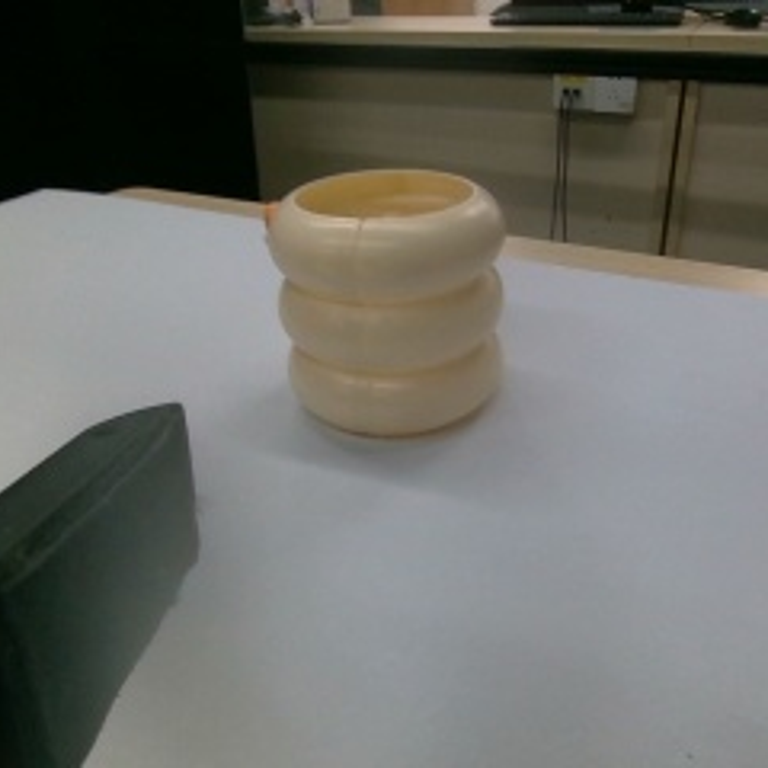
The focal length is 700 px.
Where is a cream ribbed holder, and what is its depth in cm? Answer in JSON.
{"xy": [385, 235], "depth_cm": 26.5}
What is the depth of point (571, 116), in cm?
148.9
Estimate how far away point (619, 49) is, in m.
1.07
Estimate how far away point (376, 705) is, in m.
0.20
